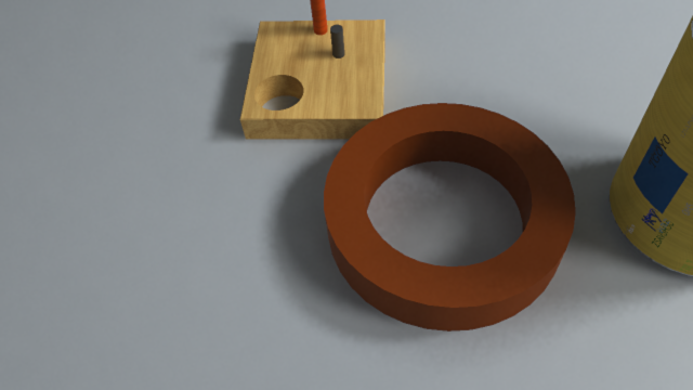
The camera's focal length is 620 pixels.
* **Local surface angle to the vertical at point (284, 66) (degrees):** 90
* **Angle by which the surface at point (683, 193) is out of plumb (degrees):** 0
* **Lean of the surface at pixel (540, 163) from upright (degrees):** 90
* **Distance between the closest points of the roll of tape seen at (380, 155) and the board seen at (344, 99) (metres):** 0.004
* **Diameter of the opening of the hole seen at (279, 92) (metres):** 0.027
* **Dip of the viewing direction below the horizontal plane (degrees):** 54
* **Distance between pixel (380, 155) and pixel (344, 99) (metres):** 0.050
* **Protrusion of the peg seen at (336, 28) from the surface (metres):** 0.018
